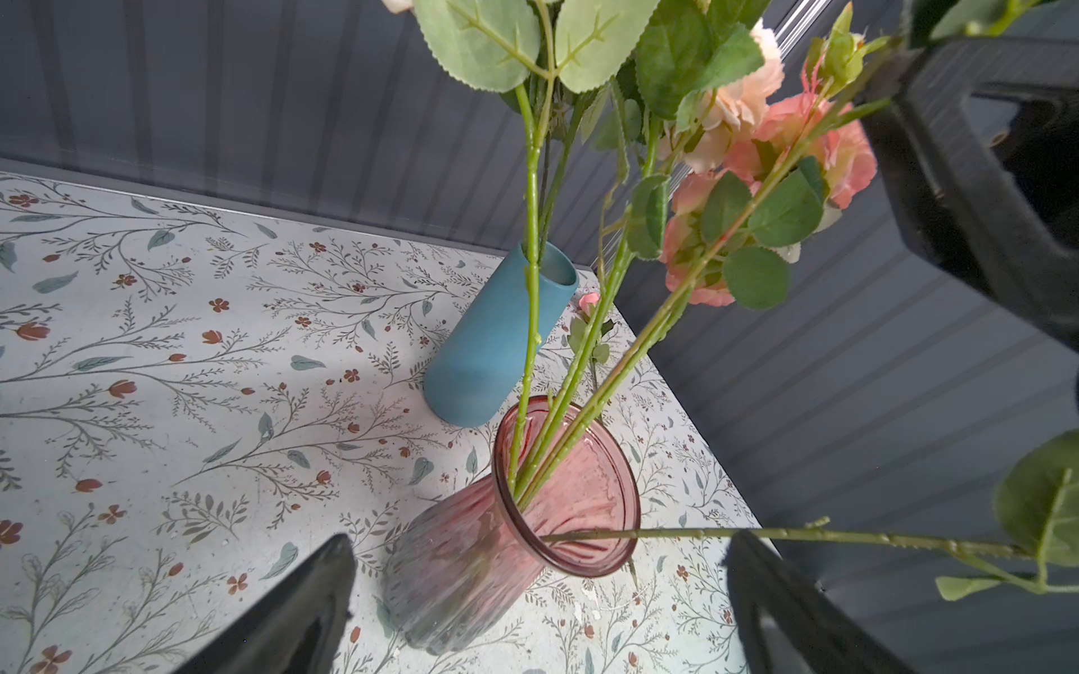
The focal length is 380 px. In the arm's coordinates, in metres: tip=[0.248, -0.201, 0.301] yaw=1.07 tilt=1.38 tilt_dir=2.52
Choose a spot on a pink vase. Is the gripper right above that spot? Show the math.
Pink vase: at (470, 555)
Going straight down, the gripper lands: below the image
Gap right in the image ~ 0.043 m
Gap up in the image ~ 0.061 m
Image right, in the arm's axes = (cos(yaw), sin(yaw)) = (cos(1.07), sin(1.07)) = (0.480, 0.877)
Image up, in the arm's axes = (-sin(yaw), cos(yaw)) = (-0.877, 0.480)
Move = gap right * image right + gap up * image up = 0.043 * (0.480, 0.877) + 0.061 * (-0.877, 0.480) = (-0.033, 0.067) m
Target = tip + move = (0.248, -0.201) + (-0.033, 0.067) = (0.215, -0.134) m
Distance to move = sqrt((-0.033)**2 + 0.067**2) = 0.075 m
Lined up (within 0.02 m)? 0.075 >= 0.02, so no
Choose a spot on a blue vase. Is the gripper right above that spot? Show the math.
Blue vase: at (477, 366)
Going straight down, the gripper lands: below the image
Gap right in the image ~ 0.035 m
Gap up in the image ~ 0.242 m
Image right, in the arm's axes = (cos(yaw), sin(yaw)) = (cos(1.07), sin(1.07)) = (0.480, 0.877)
Image up, in the arm's axes = (-sin(yaw), cos(yaw)) = (-0.877, 0.480)
Move = gap right * image right + gap up * image up = 0.035 * (0.480, 0.877) + 0.242 * (-0.877, 0.480) = (-0.195, 0.147) m
Target = tip + move = (0.248, -0.201) + (-0.195, 0.147) = (0.053, -0.054) m
Distance to move = sqrt((-0.195)**2 + 0.147**2) = 0.244 m
Lined up (within 0.02 m)? 0.244 >= 0.02, so no
